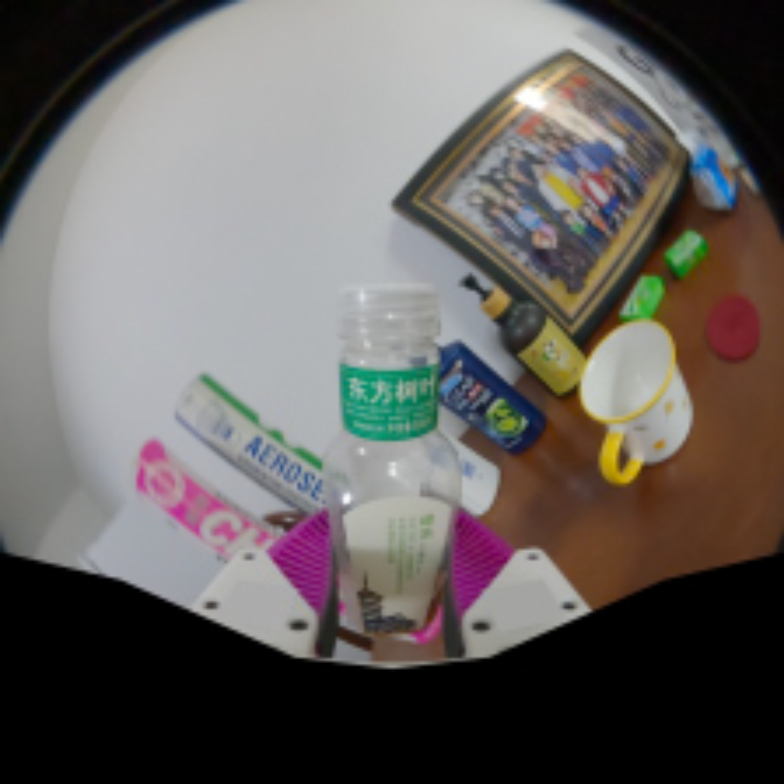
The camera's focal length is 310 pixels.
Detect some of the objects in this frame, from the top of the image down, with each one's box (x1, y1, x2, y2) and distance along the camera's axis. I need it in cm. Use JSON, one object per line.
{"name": "white yellow mug", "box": [581, 318, 693, 486], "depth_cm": 22.2}
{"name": "dark blue bottle", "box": [441, 343, 546, 455], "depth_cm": 34.5}
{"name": "pink box", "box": [136, 441, 276, 560], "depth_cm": 21.0}

